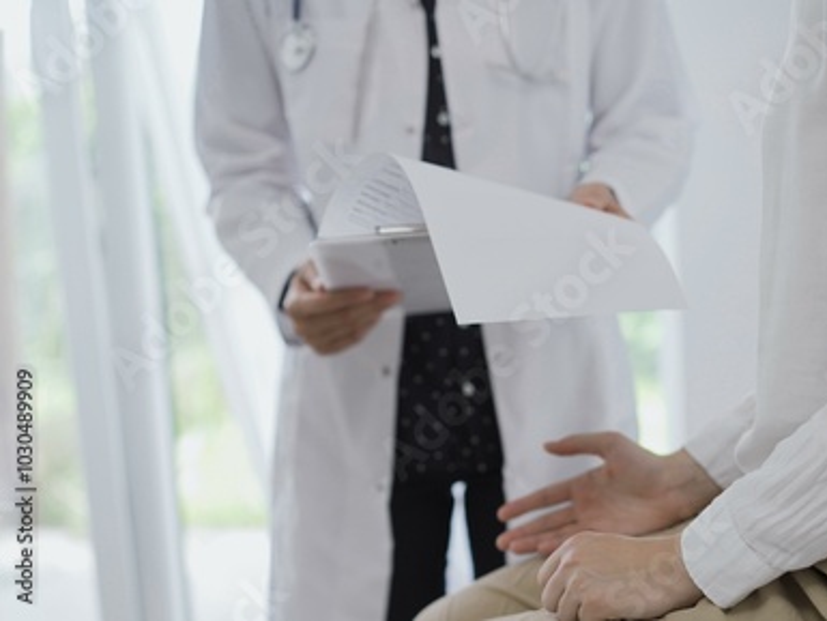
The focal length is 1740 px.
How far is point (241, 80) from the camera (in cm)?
159.5
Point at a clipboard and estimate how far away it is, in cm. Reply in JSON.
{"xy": [385, 265], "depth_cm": 140.3}
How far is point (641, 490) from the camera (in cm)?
139.1
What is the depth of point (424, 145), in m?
1.573
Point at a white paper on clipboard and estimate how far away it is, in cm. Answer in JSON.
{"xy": [490, 246], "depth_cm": 121.3}
